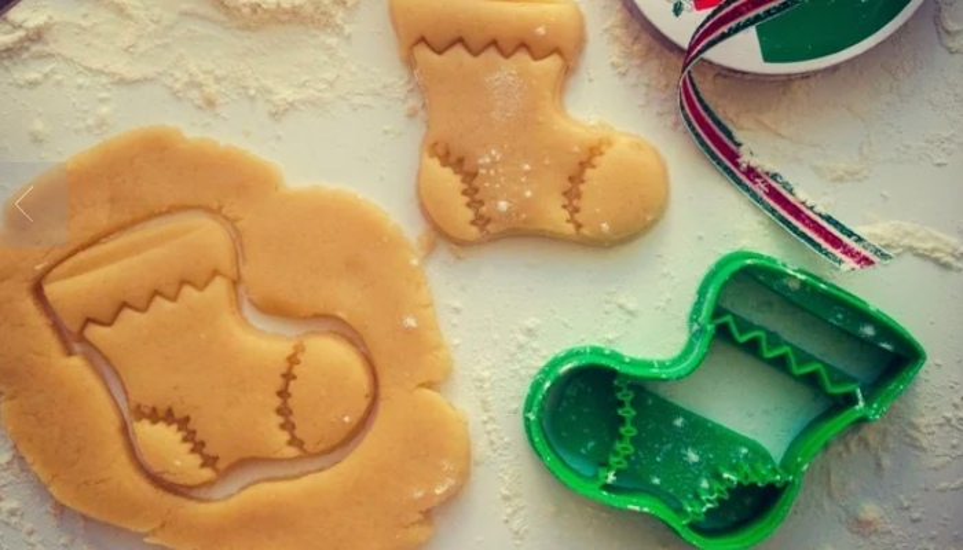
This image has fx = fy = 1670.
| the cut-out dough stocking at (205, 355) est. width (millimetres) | 54 |
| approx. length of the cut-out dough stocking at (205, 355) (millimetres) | 78 |
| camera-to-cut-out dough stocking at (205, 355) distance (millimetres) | 402 |
